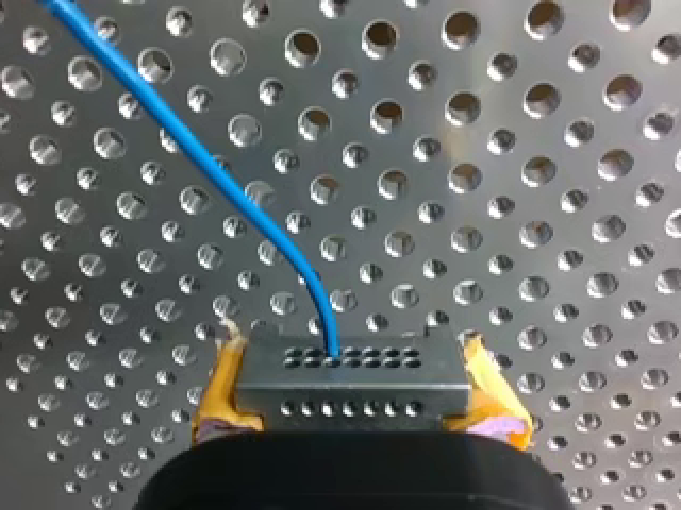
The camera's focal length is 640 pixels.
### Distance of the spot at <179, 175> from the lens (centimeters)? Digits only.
19.0

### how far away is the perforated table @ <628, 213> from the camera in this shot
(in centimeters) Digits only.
18.5

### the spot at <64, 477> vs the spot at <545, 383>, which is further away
spot at <64, 477>

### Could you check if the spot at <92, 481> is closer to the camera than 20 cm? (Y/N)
N.

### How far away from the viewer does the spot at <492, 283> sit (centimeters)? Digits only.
20.1

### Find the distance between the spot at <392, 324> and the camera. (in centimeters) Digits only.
21.3

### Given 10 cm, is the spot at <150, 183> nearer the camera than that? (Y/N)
N.

